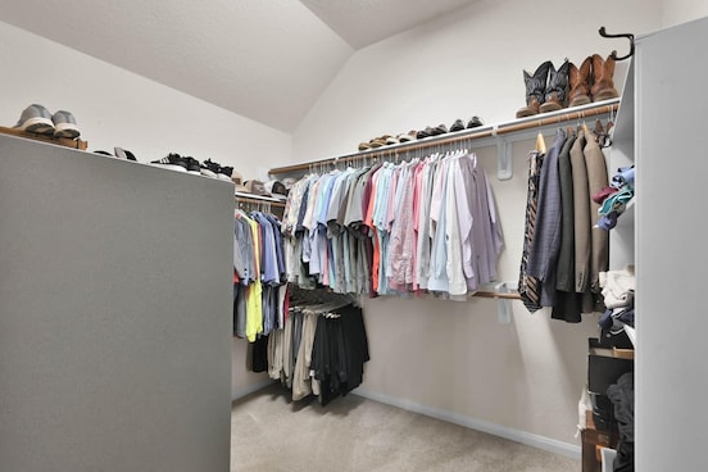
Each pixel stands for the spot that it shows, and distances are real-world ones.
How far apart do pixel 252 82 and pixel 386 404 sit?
107 inches

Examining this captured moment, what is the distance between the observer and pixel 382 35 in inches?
102

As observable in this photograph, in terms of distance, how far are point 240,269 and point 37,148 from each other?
1546 mm

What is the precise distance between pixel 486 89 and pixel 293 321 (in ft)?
7.06

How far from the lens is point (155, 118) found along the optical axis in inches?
91.2

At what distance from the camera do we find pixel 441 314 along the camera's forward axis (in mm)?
2280

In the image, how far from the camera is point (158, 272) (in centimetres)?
89

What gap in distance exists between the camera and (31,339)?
2.23 feet

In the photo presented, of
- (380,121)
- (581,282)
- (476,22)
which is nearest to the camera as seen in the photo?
(581,282)

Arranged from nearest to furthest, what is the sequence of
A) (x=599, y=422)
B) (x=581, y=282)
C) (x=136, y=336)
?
(x=136, y=336) < (x=599, y=422) < (x=581, y=282)

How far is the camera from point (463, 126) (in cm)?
206

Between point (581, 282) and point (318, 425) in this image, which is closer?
point (581, 282)

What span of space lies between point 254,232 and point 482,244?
1.50 metres

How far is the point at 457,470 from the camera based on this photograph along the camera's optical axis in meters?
1.72

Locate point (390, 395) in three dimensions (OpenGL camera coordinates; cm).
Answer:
(29, -124, -250)

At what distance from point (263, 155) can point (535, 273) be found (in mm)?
2414

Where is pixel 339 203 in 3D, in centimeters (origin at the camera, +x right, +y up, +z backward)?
(-9, 21, -214)

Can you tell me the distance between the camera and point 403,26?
8.15ft

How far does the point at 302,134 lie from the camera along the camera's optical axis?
10.4ft

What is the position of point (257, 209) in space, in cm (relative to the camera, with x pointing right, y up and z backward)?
(-80, 21, -274)

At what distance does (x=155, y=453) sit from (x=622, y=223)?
5.48ft

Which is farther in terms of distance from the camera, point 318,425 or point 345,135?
point 345,135
